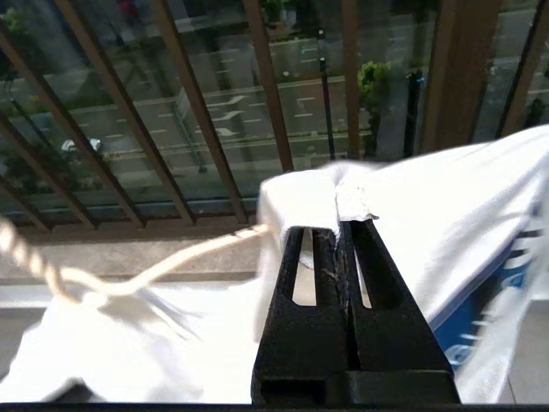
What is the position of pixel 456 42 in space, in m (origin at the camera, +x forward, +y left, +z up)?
(0.520, -0.265, 0.239)

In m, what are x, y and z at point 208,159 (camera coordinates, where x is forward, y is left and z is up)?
(0.760, 0.133, 0.093)

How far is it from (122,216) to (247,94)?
1.574 ft

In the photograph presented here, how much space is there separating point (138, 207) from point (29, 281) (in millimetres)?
374

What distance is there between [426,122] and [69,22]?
0.577 m

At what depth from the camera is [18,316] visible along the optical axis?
117.5 cm

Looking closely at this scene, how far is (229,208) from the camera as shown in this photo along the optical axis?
88.0 cm

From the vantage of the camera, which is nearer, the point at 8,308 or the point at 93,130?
the point at 93,130

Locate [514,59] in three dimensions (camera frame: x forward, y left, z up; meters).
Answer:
(0.538, -0.366, 0.223)

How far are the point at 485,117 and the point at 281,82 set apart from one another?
358 mm

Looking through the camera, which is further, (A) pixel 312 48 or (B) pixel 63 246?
(B) pixel 63 246

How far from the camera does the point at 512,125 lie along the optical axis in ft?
1.981

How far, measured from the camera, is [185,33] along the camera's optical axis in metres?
0.570

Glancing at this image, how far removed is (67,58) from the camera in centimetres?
61.8

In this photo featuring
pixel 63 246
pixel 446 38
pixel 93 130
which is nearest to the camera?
pixel 446 38

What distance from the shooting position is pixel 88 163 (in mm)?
784

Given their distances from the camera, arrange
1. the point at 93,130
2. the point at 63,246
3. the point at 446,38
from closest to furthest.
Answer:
the point at 446,38
the point at 93,130
the point at 63,246

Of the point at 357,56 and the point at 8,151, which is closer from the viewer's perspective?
the point at 357,56

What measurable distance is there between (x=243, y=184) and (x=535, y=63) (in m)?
0.566

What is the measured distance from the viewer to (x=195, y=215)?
889 mm

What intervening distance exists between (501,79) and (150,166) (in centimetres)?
66.8

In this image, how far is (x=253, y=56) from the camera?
0.587m

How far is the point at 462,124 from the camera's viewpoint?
62.4 cm
